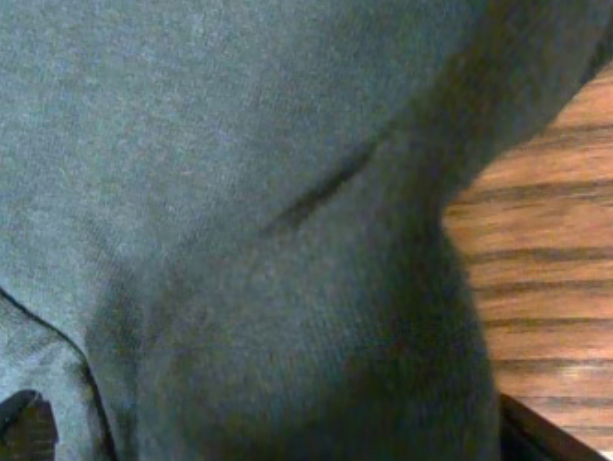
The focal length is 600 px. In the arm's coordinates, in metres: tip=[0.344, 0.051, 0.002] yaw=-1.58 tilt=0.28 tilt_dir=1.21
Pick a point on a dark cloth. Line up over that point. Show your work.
Dark cloth: pixel (94, 115)
Going straight down, the gripper lands at: (258, 425)
Gap right in the image ≈ -0.027 m
Gap up in the image ≈ 0.047 m
Image right, in the arm's axes = (cos(yaw), sin(yaw)) = (cos(-1.58), sin(-1.58)) = (-0.009, -1.000)
Image up, in the arm's axes = (-sin(yaw), cos(yaw)) = (1.000, -0.009)
Move = gap right * image right + gap up * image up = -0.027 * (-0.009, -1.000) + 0.047 * (1.000, -0.009) = (0.047, 0.027) m
Goal = tip + move = (0.344, 0.051) + (0.047, 0.027) = (0.391, 0.078) m
Distance to move = sqrt(0.047^2 + 0.027^2) = 0.054 m
Lined up before moving (within 0.02 m)? 0.054 >= 0.02, so no
